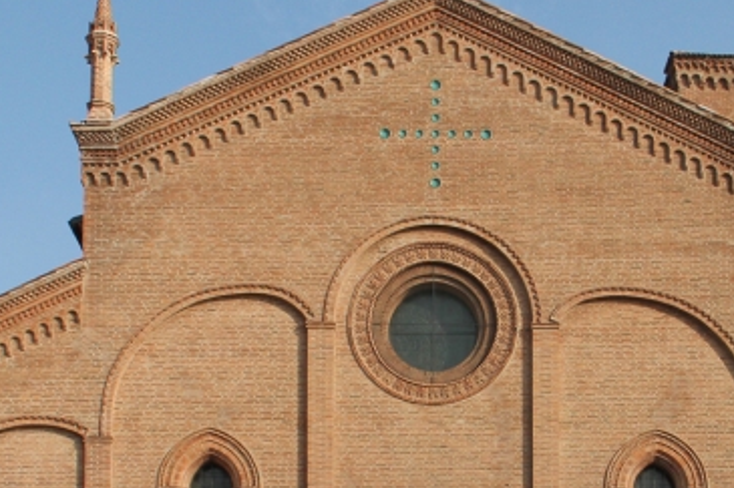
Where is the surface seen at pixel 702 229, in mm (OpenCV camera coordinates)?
(5599, -242, 32321)

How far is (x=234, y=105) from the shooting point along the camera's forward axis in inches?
1312

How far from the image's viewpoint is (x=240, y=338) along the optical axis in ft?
107

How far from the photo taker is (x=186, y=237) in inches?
1298

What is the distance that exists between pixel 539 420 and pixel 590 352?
1.47 m

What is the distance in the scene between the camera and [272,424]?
3201 cm

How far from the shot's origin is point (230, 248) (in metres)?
32.8

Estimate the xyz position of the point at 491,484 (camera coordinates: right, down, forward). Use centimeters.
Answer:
(202, 392, 3147)

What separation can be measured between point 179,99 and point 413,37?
4083 millimetres

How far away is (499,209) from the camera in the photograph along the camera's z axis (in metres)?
32.6

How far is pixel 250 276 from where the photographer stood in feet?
107

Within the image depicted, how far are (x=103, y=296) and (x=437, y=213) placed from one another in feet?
18.8

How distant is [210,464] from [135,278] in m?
3.37

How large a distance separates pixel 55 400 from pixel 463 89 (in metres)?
8.60

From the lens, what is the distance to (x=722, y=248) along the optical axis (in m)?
32.2

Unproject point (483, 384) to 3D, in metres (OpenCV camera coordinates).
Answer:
(1.92, 2.31, 31.92)

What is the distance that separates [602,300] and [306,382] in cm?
508

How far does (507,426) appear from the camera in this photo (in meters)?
31.7
